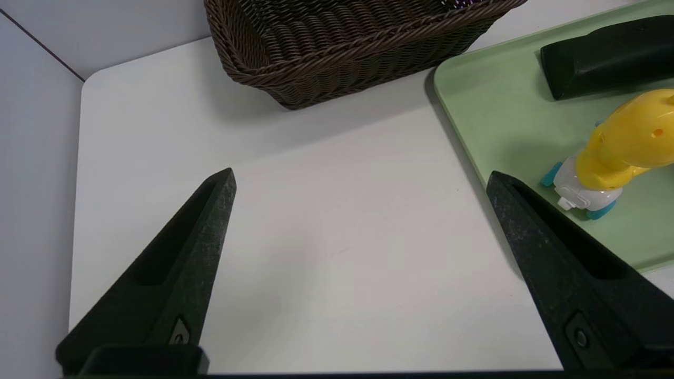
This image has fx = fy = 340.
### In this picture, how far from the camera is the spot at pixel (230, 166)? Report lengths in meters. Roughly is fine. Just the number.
0.38

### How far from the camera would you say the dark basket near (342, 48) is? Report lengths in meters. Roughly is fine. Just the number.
0.30

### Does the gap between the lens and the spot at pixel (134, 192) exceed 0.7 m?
No

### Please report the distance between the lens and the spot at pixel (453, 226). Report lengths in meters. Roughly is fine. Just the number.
0.32

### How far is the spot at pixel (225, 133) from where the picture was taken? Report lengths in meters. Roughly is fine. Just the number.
0.40

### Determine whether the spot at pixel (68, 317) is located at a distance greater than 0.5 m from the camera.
No

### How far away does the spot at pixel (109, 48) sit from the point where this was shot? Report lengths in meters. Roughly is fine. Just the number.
0.44

